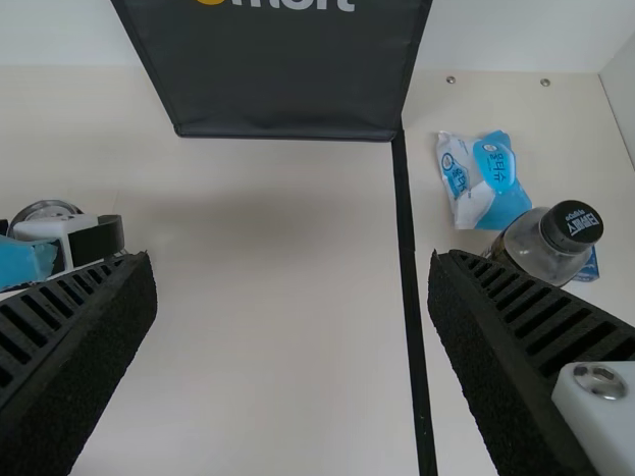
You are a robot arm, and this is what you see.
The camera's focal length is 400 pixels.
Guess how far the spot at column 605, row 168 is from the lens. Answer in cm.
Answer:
52.2 cm
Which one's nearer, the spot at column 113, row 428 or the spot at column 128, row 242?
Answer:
the spot at column 113, row 428
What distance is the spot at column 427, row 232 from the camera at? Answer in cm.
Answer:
48.0 cm
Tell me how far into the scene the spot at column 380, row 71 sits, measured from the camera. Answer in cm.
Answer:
43.5 cm
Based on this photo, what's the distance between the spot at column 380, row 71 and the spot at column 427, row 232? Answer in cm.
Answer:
19.2 cm
